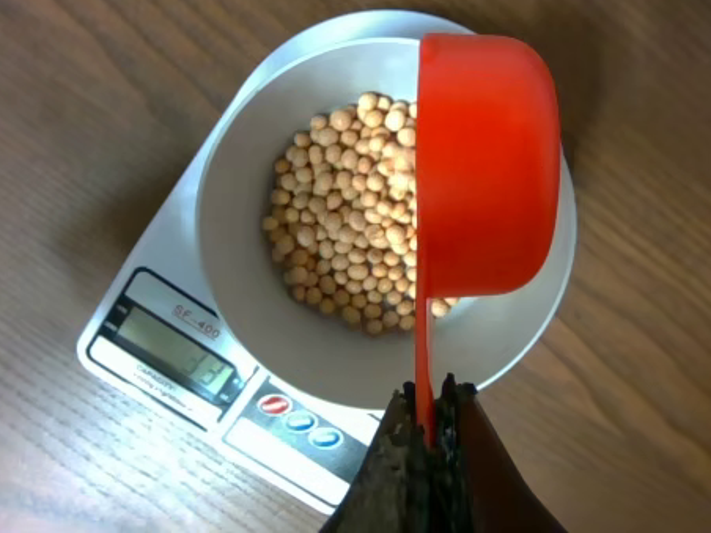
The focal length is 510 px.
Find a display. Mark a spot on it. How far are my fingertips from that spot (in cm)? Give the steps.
Where the fingertips would meet: at (417, 434), depth: about 9.5 cm
Display: at (145, 330), depth: about 22.5 cm
Forward = object depth - fingertip depth = 22.5 - 9.5 = 13.0 cm
Right of the fingertips: about -12.1 cm
Down from the fingertips: about 0.3 cm
Distance = sqrt(forward^2 + right^2 + down^2) = sqrt(13.0^2 + (-12.1)^2 + 0.3^2) = 17.8 cm
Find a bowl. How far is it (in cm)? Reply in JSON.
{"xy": [340, 365], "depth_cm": 18.4}
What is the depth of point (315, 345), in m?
0.19
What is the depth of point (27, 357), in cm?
24.2
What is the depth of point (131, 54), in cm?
22.2
